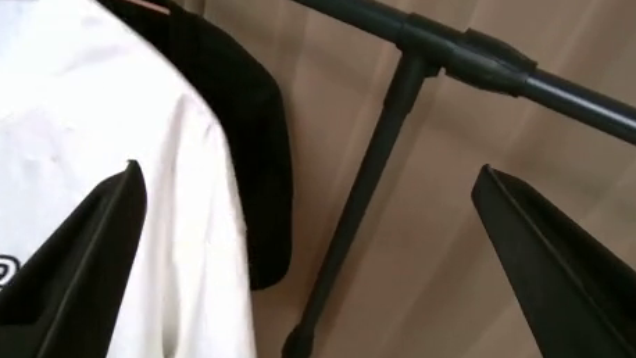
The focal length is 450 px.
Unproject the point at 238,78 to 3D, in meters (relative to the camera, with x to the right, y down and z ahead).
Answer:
(-0.100, -0.124, 0.552)

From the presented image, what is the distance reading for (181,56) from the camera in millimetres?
525

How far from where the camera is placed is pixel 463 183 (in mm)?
648

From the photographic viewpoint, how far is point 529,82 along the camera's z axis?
28.5cm

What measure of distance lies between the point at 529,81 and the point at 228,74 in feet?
1.183

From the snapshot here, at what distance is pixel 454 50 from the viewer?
296 millimetres

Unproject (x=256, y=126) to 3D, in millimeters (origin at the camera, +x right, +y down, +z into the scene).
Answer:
(-81, -67, 574)

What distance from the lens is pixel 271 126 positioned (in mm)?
580

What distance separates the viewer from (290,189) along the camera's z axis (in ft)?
2.083

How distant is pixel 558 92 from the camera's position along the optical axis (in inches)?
11.15

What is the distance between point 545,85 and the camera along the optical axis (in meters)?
0.284

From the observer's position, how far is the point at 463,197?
0.658m

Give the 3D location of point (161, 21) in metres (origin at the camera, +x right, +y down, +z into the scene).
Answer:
(-0.180, -0.181, 0.509)
